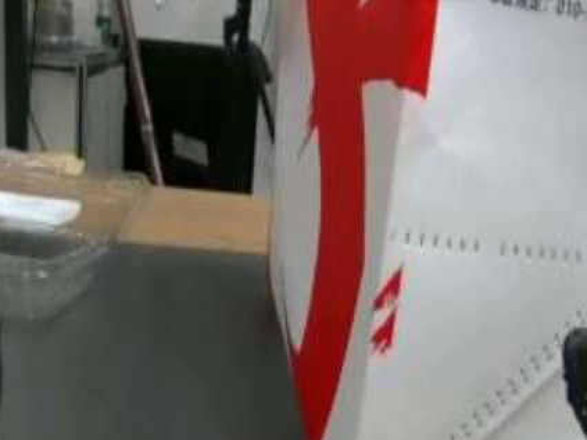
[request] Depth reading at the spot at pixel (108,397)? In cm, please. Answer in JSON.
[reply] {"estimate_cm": 33.8}
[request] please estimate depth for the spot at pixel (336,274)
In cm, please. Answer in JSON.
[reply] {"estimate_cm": 25.2}
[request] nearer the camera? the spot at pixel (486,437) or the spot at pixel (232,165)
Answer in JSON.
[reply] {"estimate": "spot at pixel (486,437)"}
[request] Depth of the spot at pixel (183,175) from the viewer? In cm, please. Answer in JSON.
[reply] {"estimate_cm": 264.5}
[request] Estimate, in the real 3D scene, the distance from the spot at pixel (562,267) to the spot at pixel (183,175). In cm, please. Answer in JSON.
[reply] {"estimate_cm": 248.1}
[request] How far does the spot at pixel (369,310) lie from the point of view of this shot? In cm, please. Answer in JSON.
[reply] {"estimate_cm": 22.1}
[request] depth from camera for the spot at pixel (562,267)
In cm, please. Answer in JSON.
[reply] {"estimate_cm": 22.6}
